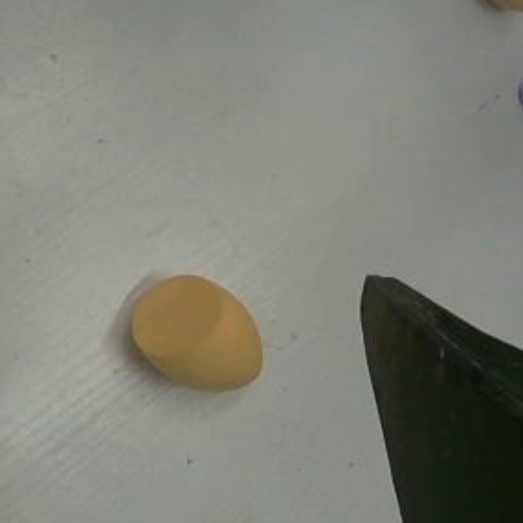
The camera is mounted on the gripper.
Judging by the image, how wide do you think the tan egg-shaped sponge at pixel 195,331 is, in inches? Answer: Around 2.0 inches, I'd say.
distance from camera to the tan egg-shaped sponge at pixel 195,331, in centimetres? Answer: The depth is 26.6 centimetres.
